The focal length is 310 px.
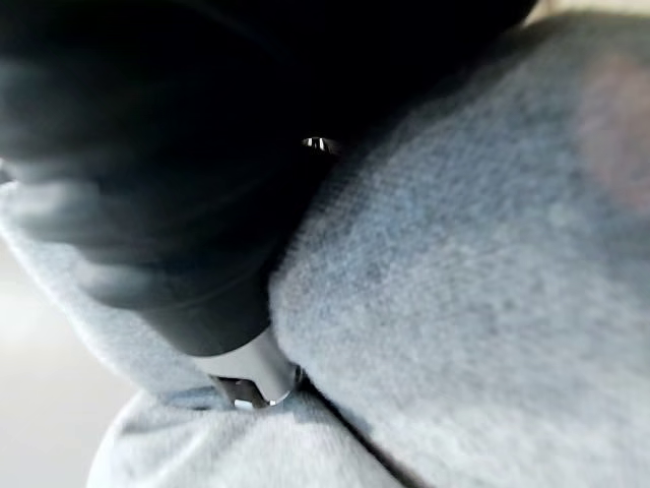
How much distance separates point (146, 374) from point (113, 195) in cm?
7.0

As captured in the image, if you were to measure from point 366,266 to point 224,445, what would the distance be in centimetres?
6.9

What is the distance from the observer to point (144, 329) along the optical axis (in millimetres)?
89

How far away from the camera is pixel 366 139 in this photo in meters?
0.067

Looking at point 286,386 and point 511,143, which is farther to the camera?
point 286,386

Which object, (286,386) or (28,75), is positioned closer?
(28,75)

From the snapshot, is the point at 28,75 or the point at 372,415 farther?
the point at 372,415

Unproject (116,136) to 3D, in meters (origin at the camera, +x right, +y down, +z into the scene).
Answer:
(-0.029, -0.018, 0.045)

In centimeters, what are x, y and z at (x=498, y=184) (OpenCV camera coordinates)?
(3.1, -1.2, 5.3)

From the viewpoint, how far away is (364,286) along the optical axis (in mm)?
69

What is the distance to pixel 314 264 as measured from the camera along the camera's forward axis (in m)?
0.075

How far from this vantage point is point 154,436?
101mm

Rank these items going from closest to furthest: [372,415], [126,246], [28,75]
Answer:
[28,75]
[126,246]
[372,415]

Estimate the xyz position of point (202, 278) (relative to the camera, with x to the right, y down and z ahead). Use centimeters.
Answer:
(-2.5, 0.5, 6.7)

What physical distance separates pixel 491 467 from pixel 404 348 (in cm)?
2.8

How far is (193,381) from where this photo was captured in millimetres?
99

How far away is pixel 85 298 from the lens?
0.283 feet

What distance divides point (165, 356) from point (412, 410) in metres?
0.072

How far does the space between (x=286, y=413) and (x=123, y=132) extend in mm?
80

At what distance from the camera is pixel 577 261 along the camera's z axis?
0.153 feet

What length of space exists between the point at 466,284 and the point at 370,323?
0.076 ft

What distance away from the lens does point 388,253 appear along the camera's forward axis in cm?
6.5

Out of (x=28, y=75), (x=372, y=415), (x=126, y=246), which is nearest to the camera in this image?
(x=28, y=75)
